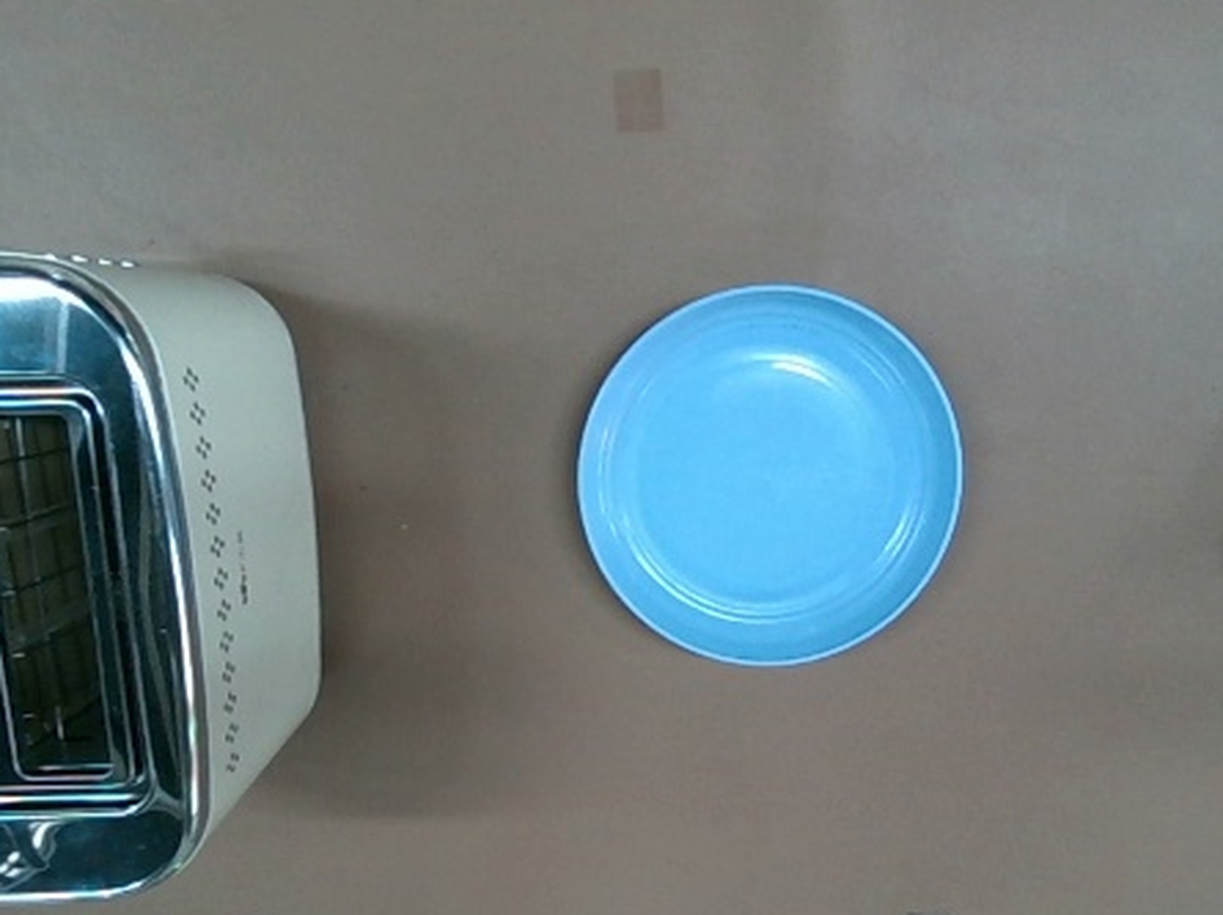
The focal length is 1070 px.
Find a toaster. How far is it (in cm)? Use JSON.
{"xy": [100, 419], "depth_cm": 37.8}
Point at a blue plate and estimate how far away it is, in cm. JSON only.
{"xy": [773, 435], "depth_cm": 56.0}
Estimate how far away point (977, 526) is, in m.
0.58
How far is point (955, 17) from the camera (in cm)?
52.4
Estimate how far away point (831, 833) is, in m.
0.62
